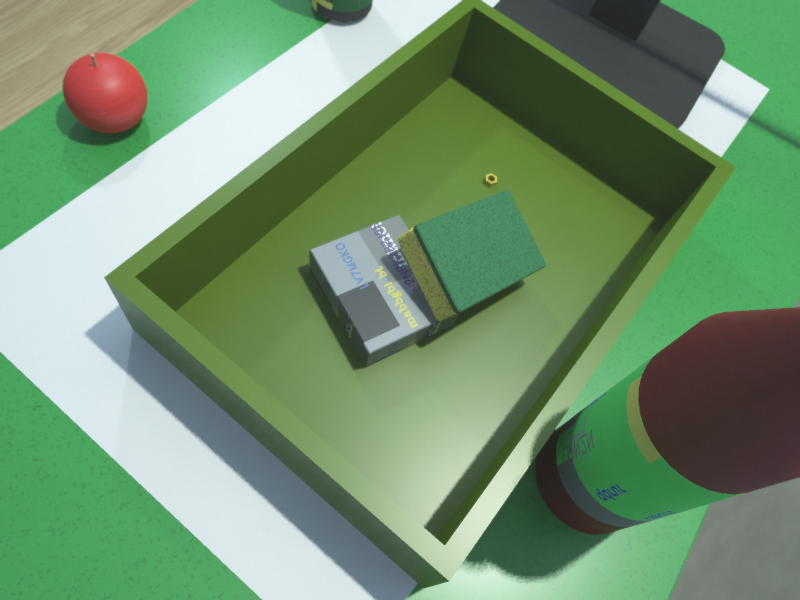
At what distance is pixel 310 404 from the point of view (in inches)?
16.99

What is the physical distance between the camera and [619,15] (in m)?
0.634

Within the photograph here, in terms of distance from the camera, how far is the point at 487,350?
18.48 inches

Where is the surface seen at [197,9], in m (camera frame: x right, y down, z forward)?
(-0.189, -0.270, 0.590)

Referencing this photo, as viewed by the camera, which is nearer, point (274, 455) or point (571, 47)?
point (274, 455)

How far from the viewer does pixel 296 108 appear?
552mm

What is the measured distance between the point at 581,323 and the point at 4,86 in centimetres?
155.3

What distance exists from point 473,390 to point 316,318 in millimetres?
125

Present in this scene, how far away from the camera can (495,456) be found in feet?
1.423

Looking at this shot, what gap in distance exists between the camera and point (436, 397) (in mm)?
447

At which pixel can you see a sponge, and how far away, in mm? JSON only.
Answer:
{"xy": [471, 253], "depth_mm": 437}

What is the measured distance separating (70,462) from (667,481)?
1.139 feet

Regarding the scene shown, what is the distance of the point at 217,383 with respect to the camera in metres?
0.370

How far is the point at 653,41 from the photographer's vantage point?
2.125 ft

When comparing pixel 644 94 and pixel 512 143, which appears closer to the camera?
pixel 512 143

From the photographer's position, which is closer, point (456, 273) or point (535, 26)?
point (456, 273)

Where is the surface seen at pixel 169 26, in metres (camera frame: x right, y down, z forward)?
(-0.209, -0.248, 0.575)

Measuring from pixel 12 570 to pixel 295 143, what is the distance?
0.314 meters
